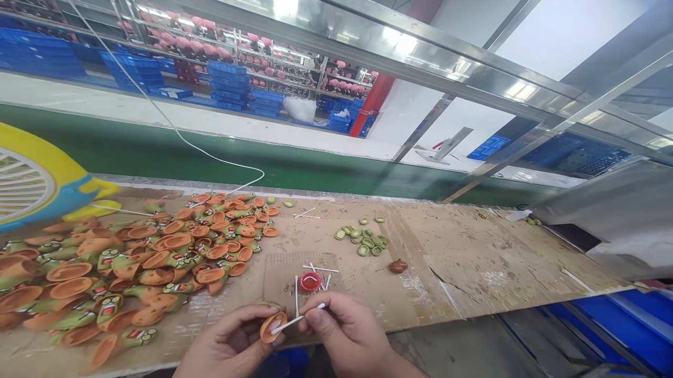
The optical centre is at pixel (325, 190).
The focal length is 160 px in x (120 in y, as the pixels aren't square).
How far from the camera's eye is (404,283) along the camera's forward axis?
0.37m

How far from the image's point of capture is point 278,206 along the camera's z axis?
0.47 m

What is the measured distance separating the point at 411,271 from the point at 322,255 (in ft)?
0.74

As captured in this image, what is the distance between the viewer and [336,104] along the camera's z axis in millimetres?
5021

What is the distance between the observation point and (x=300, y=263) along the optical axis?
349mm

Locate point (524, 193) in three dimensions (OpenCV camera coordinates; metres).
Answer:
(1.722, 0.039, 1.421)

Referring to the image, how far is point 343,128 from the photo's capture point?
11.069 feet

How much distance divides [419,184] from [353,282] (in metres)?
1.28

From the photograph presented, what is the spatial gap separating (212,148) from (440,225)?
0.94 metres

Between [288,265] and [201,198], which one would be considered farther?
[201,198]

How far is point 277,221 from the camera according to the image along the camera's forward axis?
0.43 meters

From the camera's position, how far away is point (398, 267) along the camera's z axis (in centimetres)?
37.2

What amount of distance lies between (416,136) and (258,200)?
86.6 cm

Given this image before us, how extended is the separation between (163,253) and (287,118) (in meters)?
3.65

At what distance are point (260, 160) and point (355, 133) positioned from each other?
1.62 meters

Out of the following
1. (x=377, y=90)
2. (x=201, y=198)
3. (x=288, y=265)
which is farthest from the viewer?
(x=377, y=90)

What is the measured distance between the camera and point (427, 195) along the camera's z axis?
1.54m

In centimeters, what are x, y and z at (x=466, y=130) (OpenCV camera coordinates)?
(90.1, -50.8, 105.1)

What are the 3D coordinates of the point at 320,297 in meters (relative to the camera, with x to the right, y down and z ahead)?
(-0.006, 0.166, 0.191)

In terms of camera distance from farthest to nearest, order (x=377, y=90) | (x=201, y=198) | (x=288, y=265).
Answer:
(x=377, y=90) → (x=201, y=198) → (x=288, y=265)

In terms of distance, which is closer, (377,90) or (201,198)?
(201,198)

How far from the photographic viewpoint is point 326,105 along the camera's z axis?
15.681 feet
